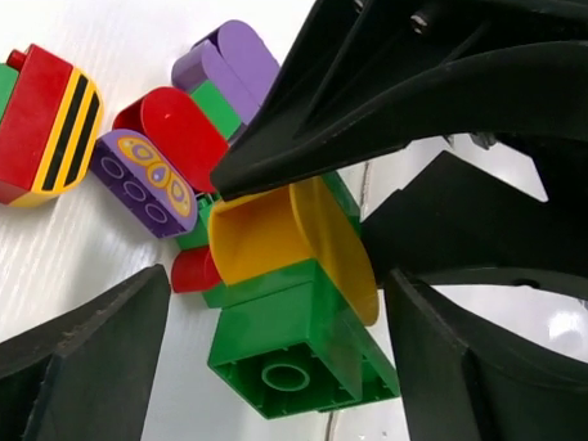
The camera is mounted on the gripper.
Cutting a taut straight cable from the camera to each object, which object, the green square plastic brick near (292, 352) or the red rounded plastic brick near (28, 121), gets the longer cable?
The red rounded plastic brick

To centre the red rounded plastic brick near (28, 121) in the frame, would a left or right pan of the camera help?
Left

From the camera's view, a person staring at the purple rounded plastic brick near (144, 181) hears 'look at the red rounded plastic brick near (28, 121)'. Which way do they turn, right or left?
Left

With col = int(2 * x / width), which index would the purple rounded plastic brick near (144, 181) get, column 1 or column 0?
Column 0

